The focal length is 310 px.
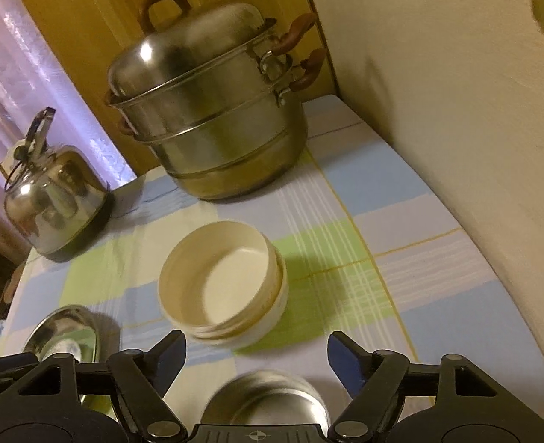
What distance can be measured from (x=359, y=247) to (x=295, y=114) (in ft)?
0.745

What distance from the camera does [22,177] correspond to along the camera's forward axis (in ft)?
1.600

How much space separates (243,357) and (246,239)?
0.124 m

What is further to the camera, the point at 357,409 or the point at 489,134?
the point at 489,134

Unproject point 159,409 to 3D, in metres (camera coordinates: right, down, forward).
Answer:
(-0.025, 0.041, 0.058)

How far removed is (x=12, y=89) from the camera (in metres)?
1.121

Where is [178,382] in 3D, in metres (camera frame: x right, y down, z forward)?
(-0.104, 0.176, 0.312)

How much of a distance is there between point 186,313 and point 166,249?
0.684ft

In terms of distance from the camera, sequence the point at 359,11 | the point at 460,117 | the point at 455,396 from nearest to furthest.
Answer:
1. the point at 455,396
2. the point at 460,117
3. the point at 359,11

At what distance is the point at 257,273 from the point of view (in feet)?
1.096

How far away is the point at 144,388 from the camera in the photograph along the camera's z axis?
0.067 m

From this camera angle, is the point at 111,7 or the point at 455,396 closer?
the point at 455,396

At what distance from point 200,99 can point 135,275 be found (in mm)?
283

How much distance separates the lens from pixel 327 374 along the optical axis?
27.1cm

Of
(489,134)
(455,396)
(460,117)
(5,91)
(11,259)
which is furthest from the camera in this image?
(11,259)

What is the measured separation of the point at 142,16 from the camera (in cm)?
35.3

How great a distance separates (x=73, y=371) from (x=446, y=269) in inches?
13.27

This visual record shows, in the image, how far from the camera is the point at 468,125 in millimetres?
264

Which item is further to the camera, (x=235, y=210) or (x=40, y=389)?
(x=235, y=210)

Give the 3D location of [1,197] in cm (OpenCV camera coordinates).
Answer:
(-165.1, -21.1, 145.0)

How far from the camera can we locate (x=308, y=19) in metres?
0.338

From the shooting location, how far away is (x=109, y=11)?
0.464m

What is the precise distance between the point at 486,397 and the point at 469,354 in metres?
0.229
